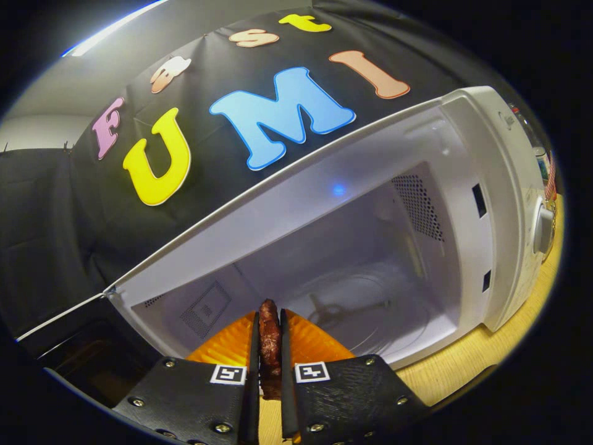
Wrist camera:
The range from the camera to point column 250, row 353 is 7.7 cm.
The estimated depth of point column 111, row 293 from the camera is 12.0 cm.
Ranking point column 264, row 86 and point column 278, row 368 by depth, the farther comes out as point column 264, row 86.
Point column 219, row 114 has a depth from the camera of 47.6 cm.
